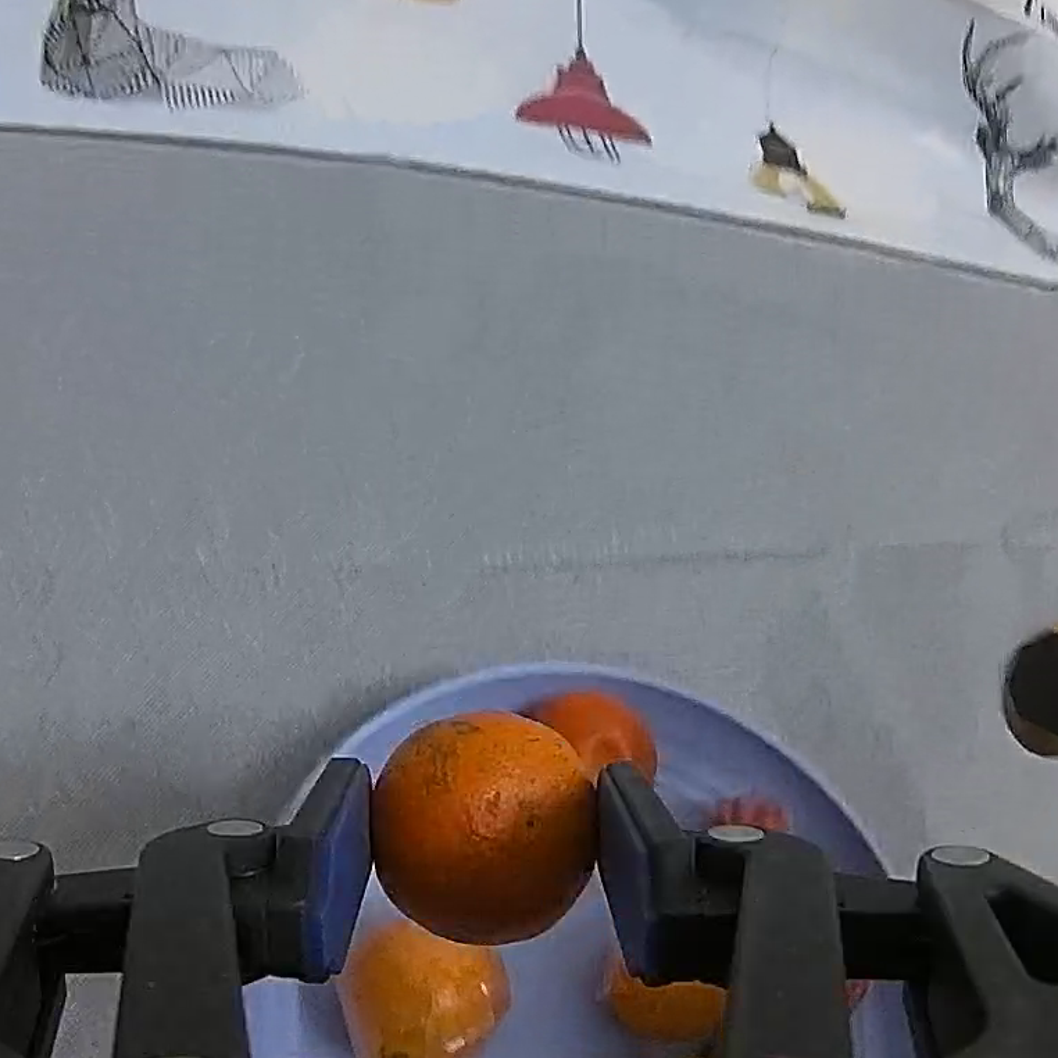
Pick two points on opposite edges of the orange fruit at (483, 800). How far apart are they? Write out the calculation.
True size ≈ 3.0 cm
Edges: (483, 712), (483, 943)
Size in pixels = 943 - 712 = 231 px
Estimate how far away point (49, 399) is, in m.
0.307
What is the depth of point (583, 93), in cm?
52.6
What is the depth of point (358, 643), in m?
0.303
